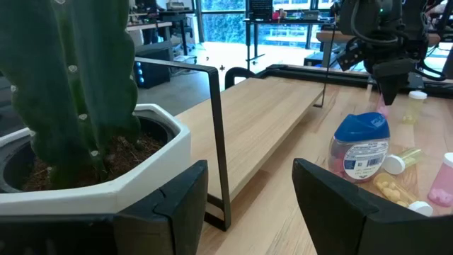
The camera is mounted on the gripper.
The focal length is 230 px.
[request] How far is the cactus from the closed-fingertip point along each camera axis (x right, y down, z forward)? Report x, y, z in millimeters, measured from the fingertips.
[reply] (-89, -60, 1)
